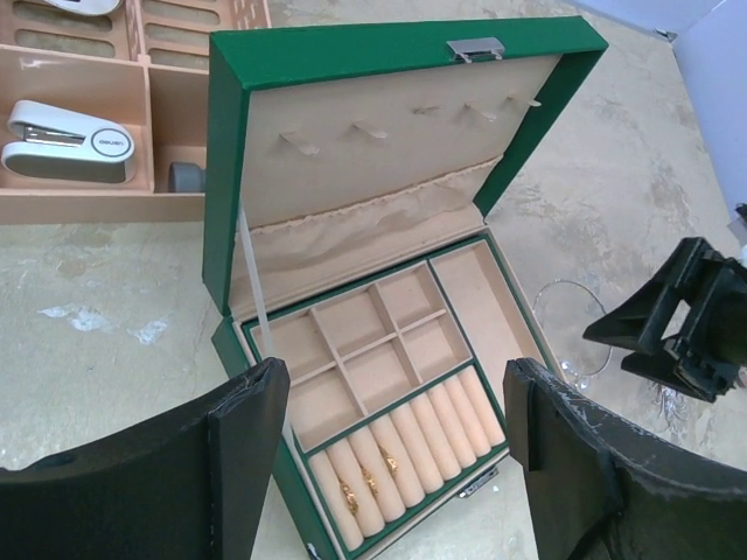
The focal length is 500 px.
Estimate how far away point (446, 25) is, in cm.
23.1
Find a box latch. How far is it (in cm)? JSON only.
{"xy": [470, 49], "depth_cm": 22.6}
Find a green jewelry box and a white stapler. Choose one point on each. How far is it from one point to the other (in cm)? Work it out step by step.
Green jewelry box: at (382, 121), depth ≈ 26.2 cm
White stapler: at (76, 146), depth ≈ 29.3 cm
Difference in the image plane ≈ 18.4 cm
Depth difference = 29.3 − 26.2 = 3.1 cm
Distance = √(difference in the image plane² + depth difference²) = √(18.4² + 3.1²) = 18.7 cm
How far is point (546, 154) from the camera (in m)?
0.59
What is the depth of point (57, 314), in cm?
30.8
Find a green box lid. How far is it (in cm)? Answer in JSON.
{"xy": [265, 58], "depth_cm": 17.9}
